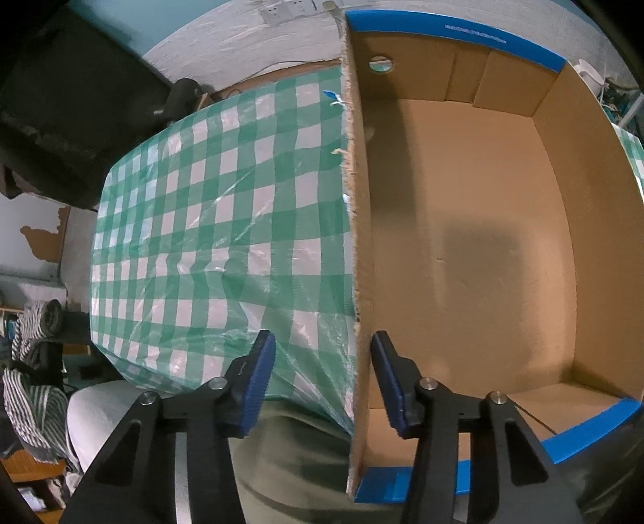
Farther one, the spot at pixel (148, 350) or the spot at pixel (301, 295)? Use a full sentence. For the spot at pixel (148, 350) versus the spot at pixel (301, 295), the deeper object is the spot at pixel (148, 350).
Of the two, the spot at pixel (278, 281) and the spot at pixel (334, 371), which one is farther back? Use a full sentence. Ranking the spot at pixel (278, 281) and the spot at pixel (334, 371) by depth, the farther comes out as the spot at pixel (278, 281).
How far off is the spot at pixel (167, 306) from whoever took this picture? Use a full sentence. Measured from the camera, the spot at pixel (167, 306) is 29.9 cm away.
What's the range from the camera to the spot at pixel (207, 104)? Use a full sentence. Measured from the camera, the spot at pixel (207, 104) is 76.7 cm away.
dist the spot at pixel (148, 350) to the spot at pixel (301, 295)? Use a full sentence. The 3D distance between the spot at pixel (148, 350) and the spot at pixel (301, 295) comes to 26.0 cm.
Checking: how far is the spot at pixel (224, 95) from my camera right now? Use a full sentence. Relative to the camera, the spot at pixel (224, 95) sits at a depth of 83.2 cm.
